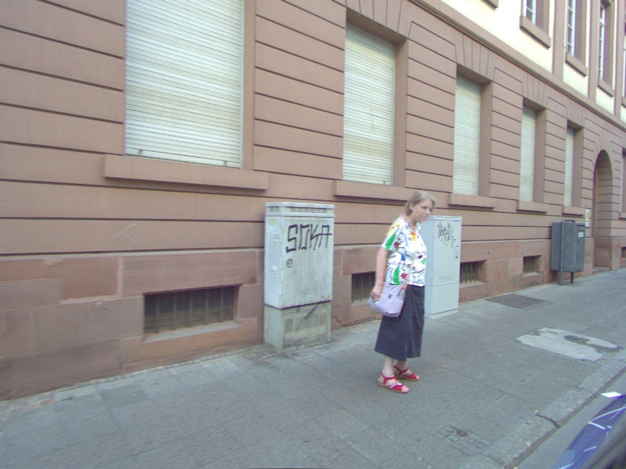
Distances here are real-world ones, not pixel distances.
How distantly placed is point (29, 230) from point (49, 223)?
0.49ft

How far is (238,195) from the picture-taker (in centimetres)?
407

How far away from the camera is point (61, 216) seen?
2.98 m

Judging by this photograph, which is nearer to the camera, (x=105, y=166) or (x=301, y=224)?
(x=105, y=166)

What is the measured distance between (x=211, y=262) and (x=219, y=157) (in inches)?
44.3

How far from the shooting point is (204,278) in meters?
3.77

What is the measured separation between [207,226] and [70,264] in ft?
4.12

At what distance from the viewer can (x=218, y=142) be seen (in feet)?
13.5

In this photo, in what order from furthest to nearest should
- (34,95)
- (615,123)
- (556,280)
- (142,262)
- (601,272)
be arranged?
1. (615,123)
2. (601,272)
3. (556,280)
4. (142,262)
5. (34,95)

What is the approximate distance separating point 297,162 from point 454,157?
12.0ft

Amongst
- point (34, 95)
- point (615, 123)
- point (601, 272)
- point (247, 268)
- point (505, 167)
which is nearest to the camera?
point (34, 95)

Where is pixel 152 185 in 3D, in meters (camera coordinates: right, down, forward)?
(-1.47, -0.43, 3.46)

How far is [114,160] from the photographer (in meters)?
3.19

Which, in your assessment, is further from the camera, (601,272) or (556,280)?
(601,272)

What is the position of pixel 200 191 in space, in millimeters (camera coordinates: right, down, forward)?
(-1122, -411, 3775)

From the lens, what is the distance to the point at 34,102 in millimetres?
2851

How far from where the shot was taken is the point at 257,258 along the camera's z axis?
13.7 feet

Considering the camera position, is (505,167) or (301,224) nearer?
(301,224)

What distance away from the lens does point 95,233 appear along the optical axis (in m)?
3.15

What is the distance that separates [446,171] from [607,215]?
1011cm

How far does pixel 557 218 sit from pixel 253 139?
28.9 ft

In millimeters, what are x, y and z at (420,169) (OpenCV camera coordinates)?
(1676, -994, 6220)

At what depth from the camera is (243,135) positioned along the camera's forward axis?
14.1ft
